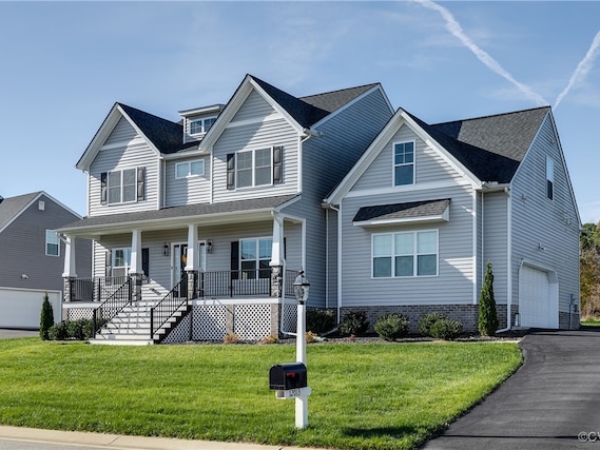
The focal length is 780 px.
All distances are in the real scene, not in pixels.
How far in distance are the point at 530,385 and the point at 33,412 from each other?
30.7 ft

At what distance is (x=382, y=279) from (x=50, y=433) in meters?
13.0

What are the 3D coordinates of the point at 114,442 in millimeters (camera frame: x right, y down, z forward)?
(-2993, 3503, 12683)

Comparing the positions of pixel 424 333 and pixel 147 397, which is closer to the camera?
pixel 147 397

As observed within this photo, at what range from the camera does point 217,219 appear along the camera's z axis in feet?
83.9

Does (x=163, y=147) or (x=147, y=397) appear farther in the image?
(x=163, y=147)

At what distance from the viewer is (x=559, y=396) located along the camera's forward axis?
13.6 m

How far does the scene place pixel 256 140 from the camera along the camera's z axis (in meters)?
26.9

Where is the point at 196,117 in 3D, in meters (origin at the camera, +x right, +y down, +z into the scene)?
(-3.99, -4.15, 30.33)

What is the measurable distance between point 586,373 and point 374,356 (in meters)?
4.86

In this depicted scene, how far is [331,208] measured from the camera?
26211 mm

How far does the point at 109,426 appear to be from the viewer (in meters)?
13.4

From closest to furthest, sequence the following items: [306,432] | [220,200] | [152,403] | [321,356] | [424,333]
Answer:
1. [306,432]
2. [152,403]
3. [321,356]
4. [424,333]
5. [220,200]

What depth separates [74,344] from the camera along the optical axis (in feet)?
81.0

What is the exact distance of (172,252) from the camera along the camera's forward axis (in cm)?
2879

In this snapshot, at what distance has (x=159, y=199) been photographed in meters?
29.1

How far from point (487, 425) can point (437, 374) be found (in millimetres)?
3855

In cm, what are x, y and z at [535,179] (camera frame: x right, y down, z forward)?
(771, -149, 2567)

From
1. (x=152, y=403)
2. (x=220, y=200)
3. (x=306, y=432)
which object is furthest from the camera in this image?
(x=220, y=200)

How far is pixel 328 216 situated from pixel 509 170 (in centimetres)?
634

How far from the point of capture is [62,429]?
13.7 meters

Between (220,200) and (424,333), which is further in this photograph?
(220,200)

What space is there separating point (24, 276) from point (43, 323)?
1358 cm
